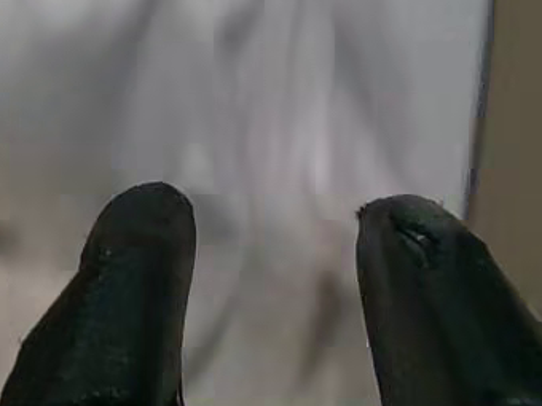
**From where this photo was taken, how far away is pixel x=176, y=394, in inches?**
2.8

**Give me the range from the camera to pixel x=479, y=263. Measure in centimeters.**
7.6

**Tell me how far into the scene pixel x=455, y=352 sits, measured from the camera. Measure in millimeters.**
67

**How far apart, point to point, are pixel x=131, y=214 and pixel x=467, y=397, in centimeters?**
4.5

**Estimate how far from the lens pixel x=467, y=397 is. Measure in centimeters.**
6.4

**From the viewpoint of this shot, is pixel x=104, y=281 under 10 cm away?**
Yes.

